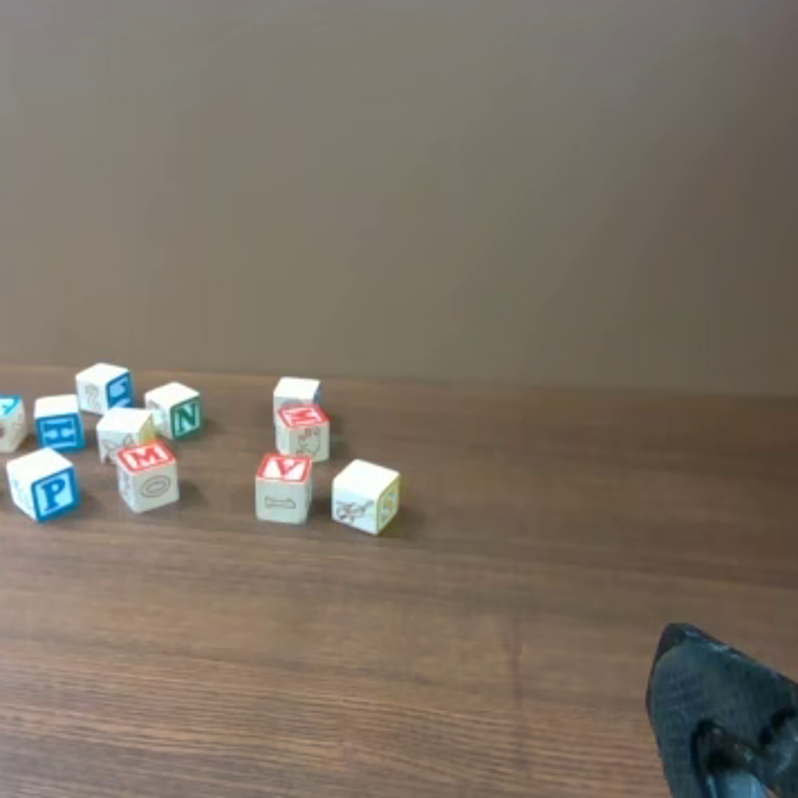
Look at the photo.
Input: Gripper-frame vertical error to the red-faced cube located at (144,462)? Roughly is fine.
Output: Down: 0.15m.
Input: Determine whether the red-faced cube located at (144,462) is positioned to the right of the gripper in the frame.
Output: No.
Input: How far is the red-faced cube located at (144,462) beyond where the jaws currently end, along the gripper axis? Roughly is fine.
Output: 0.32m.
